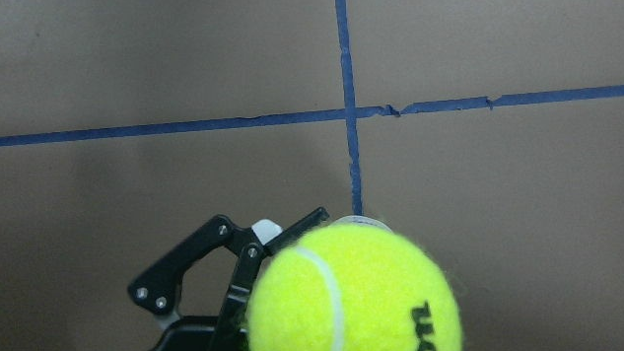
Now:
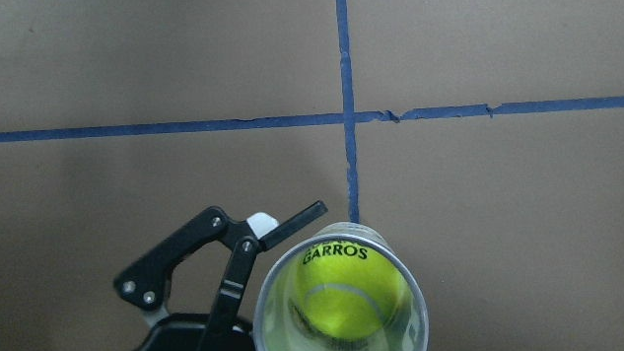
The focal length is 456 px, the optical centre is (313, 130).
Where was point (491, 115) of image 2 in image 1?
[491, 107]
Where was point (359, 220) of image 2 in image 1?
[362, 212]
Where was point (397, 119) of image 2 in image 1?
[398, 114]
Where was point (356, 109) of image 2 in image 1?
[357, 105]
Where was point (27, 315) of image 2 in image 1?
[45, 311]
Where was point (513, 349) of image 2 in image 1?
[515, 336]
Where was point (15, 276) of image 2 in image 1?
[32, 274]
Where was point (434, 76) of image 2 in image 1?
[434, 70]
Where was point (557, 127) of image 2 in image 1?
[557, 118]
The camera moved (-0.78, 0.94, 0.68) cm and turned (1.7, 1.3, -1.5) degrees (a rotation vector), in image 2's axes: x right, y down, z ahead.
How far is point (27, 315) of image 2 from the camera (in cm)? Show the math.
Match in image 1: (45, 311)
Lens distortion: small
With the camera's turn undone = (45, 311) rotated by (-1.7, -1.3, 1.5) degrees = (23, 322)
Shift in y = 322 - 315 = 7 px, too small to triangulate
Estimated depth ~ 42.9 cm
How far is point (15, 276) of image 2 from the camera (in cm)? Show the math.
Match in image 1: (32, 274)
Lens distortion: small
With the camera's turn undone = (32, 274) rotated by (-1.7, -1.3, 1.5) degrees = (11, 283)
Shift in y = 283 - 276 = 7 px, too small to triangulate
Estimated depth ~ 43.5 cm
